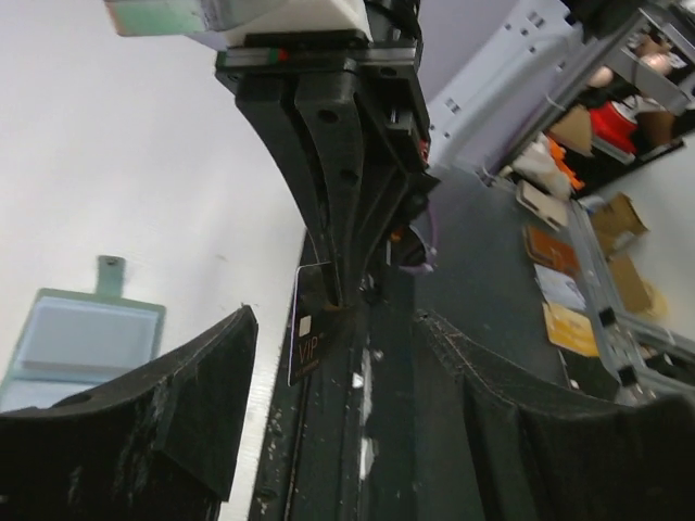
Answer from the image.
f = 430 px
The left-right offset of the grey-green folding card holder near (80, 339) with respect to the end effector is 0.222 metres to the left.
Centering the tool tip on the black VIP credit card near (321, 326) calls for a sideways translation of 0.008 metres to the left.
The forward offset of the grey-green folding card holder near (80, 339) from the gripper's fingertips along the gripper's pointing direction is 0.100 metres.
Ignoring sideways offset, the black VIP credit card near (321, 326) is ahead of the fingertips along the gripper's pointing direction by 0.031 metres.
